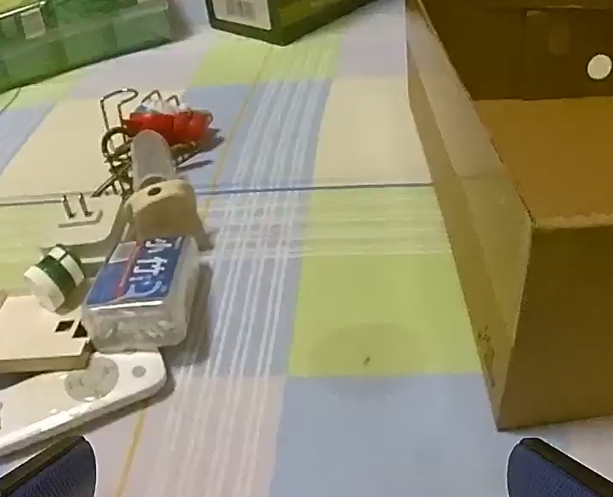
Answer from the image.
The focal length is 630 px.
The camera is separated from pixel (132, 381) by 33 centimetres.
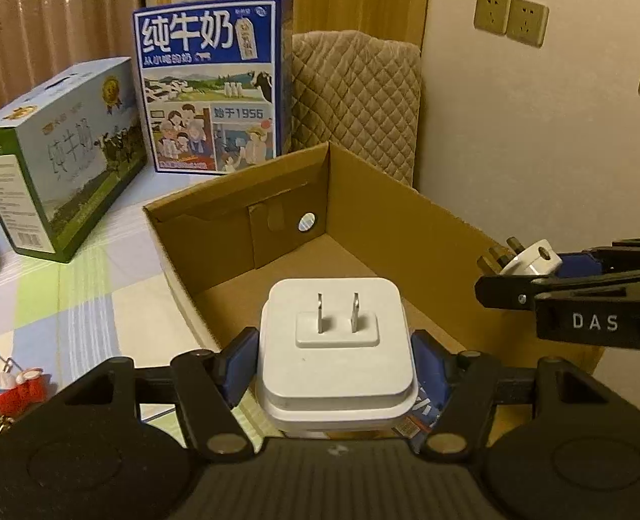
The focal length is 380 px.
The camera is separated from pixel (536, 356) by 28 centimetres.
